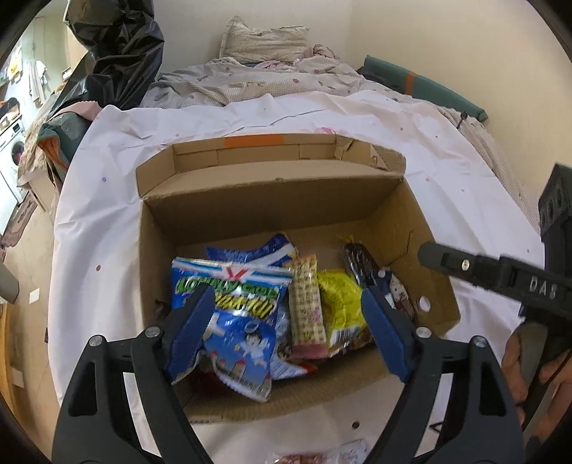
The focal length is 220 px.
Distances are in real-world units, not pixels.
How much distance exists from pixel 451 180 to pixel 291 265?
0.498 metres

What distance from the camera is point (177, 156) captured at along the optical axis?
0.305 meters

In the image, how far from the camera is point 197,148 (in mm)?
311

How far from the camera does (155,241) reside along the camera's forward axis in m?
0.176

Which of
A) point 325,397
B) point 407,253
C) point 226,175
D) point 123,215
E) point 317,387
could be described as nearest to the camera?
point 325,397

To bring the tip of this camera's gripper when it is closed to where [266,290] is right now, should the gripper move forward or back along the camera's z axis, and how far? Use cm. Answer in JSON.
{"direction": "forward", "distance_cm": 3.5}

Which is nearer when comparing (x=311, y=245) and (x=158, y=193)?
(x=158, y=193)

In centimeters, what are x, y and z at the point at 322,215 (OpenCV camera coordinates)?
(4.4, -1.7, 26.9)

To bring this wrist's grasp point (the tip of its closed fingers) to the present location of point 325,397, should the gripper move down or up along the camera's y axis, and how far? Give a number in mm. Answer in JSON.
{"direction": "down", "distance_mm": 87}

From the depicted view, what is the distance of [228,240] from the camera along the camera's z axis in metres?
0.263

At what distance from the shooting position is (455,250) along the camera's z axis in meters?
0.113

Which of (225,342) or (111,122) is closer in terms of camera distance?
(225,342)

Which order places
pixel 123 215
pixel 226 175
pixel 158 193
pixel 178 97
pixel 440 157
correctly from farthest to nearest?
1. pixel 178 97
2. pixel 440 157
3. pixel 123 215
4. pixel 226 175
5. pixel 158 193

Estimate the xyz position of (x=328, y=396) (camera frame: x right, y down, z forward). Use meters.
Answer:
(0.030, 0.121, 0.123)

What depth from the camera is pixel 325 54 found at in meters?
1.063

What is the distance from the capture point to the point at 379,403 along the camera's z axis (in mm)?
173

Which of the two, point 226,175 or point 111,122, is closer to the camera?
point 226,175

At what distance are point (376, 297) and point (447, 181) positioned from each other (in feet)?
1.699

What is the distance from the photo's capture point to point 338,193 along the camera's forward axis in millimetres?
233

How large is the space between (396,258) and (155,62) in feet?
2.612

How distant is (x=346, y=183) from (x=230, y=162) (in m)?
0.201

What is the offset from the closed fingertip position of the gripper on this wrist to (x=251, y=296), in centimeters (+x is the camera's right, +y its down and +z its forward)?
(-2.6, 1.6, 2.8)

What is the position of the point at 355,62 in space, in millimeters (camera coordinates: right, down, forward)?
(519, -1252, 1252)

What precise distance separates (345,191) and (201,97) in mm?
723

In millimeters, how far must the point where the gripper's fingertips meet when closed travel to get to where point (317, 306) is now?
66

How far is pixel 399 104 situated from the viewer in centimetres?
67.6

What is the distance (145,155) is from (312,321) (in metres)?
0.449
